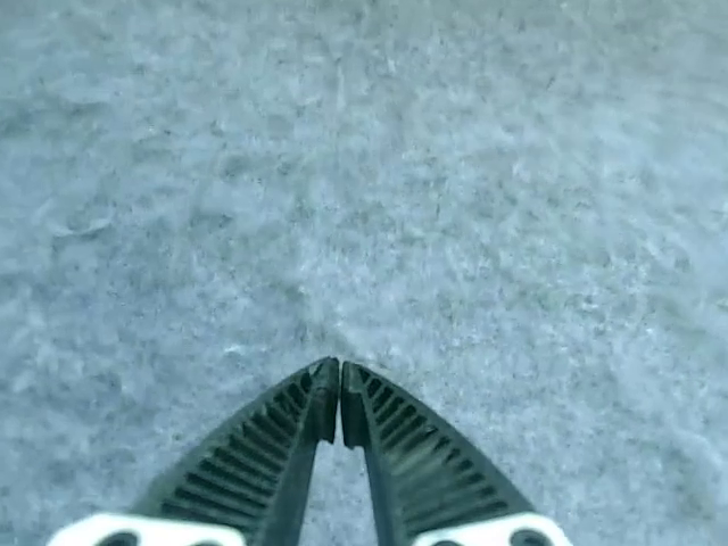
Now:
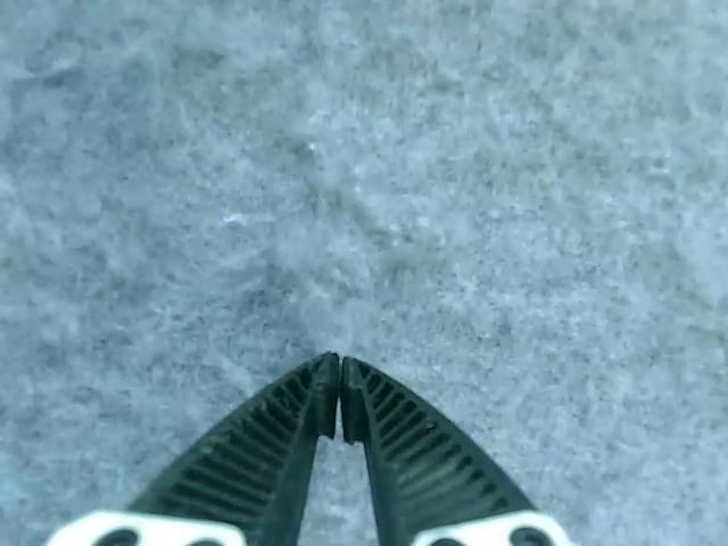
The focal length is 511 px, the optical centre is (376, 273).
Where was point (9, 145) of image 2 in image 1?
[44, 287]
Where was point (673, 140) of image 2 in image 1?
[599, 281]
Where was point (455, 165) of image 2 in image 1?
[421, 302]
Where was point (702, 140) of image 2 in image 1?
[622, 281]
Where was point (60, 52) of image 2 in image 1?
[95, 212]
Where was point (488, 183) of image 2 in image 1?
[449, 317]
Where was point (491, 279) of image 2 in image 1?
[455, 400]
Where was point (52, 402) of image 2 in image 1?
[60, 519]
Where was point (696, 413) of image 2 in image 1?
[640, 521]
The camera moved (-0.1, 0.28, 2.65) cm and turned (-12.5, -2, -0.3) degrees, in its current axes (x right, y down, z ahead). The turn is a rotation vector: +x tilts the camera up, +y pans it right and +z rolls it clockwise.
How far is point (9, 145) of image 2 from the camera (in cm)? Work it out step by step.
Same point in image 1: (44, 287)
Lens distortion: small
With the camera's turn undone = (44, 287) rotated by (12.5, 2, 0.3) degrees = (63, 174)
Disparity in x = 63 - 9 = 54 px
Pixels from centre = 63 - 376 = -313 px
Depth = (focal length * move right - pixels from centre * move ahead) / disparity = (511 * (-0.1) - (-313) * 2.65) / 54 = (-51.1 - (-829.45)) / 54 = 778.35 / 54 = 14.4 cm
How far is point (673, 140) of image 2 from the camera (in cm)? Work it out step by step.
Same point in image 1: (599, 281)
Lens distortion: small
With the camera's turn undone = (599, 281) rotated by (12.5, 2, 0.3) degrees = (626, 169)
Disparity in x = 626 - 673 = -47 px
Pixels from centre = 626 - 376 = 250 px
Depth = (focal length * move right - pixels from centre * move ahead) / disparity = (511 * (-0.1) - 250 * 2.65) / (-47) = (-51.1 - 662.5) / (-47) = -713.6 / (-47) = 15.2 cm
